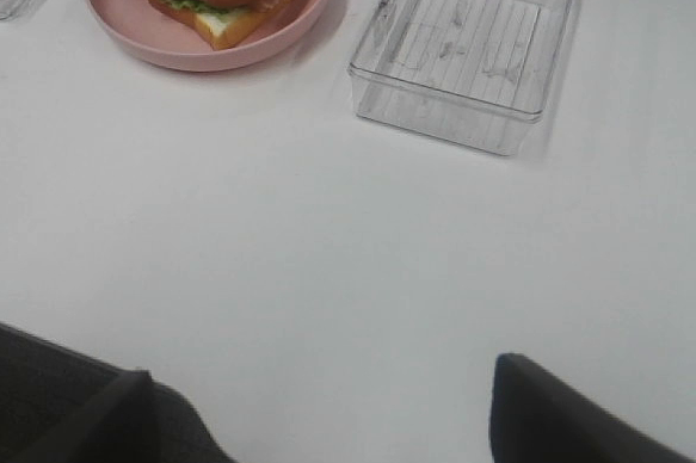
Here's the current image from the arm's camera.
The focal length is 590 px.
The displacement from the fingertips to the sandwich at (225, 13) in the end-effector frame is 61 mm left, 77 mm up and 401 mm forward.
The displacement from the fingertips to the plate at (145, 32) in the end-effector frame is 128 mm left, 62 mm up and 418 mm forward.
